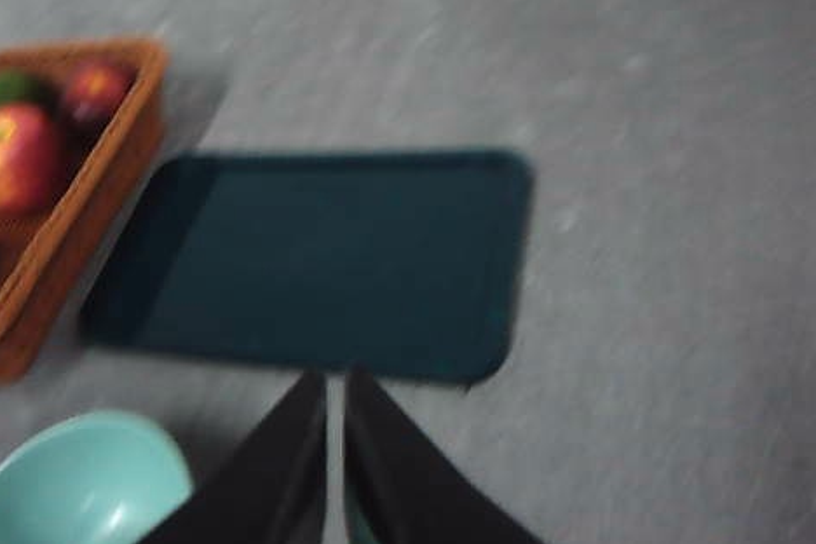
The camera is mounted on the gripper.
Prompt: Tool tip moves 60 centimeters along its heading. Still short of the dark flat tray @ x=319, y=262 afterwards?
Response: No.

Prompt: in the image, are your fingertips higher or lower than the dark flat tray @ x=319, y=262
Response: Lower.

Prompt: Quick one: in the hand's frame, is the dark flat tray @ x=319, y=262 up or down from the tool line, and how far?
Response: 13.2 centimeters down.

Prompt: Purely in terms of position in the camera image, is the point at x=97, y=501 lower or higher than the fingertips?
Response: Lower.

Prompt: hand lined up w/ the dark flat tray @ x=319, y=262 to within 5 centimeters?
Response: No.

